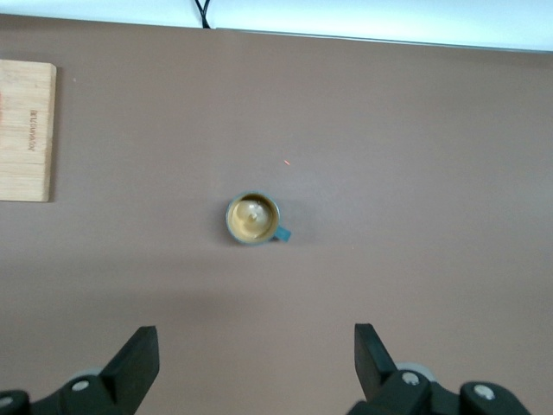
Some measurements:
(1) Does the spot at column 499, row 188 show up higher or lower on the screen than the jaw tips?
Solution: The spot at column 499, row 188 is higher in the picture.
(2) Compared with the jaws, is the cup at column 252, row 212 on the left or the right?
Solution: Confirmed: left.
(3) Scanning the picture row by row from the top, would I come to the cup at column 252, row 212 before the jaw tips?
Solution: Yes.
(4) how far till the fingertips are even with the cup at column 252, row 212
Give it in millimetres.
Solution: Approximately 439 mm.
